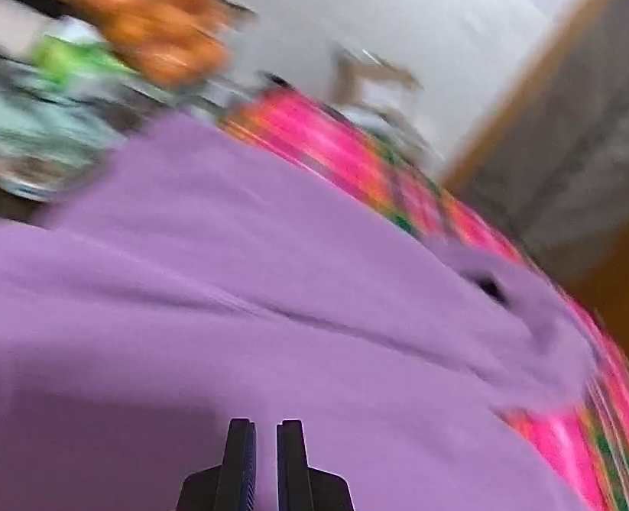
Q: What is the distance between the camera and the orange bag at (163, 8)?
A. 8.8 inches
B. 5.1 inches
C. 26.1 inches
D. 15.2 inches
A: C
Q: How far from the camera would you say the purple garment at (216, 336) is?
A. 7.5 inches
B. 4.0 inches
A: A
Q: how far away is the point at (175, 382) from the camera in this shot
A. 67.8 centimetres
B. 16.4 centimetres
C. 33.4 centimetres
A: B
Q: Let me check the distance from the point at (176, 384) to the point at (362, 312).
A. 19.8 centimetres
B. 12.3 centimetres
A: B
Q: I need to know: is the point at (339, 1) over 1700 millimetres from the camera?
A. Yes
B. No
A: B
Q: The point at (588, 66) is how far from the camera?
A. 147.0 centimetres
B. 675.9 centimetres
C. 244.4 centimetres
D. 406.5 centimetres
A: A
